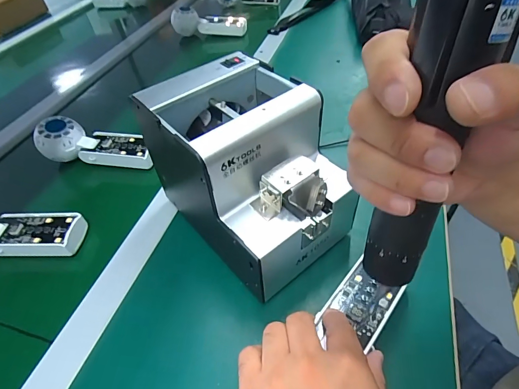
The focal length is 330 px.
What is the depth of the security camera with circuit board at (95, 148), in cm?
45.9
